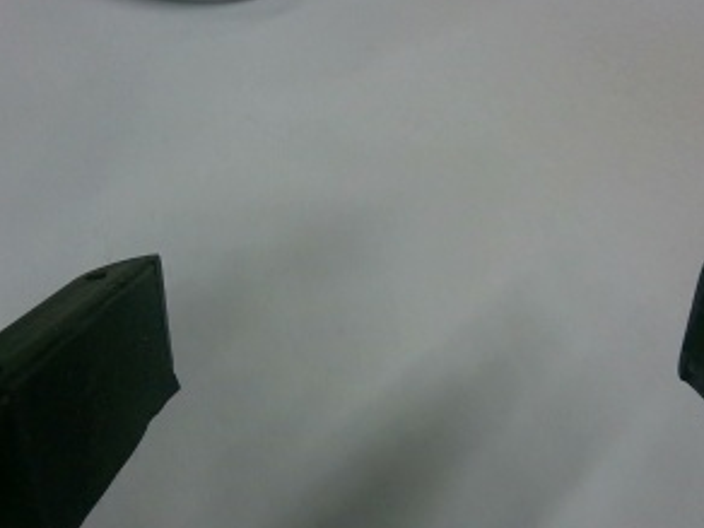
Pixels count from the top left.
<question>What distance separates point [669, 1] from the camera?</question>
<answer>25.9 centimetres.</answer>
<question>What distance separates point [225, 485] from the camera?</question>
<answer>12.8 centimetres.</answer>
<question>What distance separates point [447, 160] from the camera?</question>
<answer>18.6 centimetres.</answer>
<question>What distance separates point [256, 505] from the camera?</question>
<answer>12.7 centimetres.</answer>
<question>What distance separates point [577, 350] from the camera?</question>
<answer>15.9 centimetres.</answer>
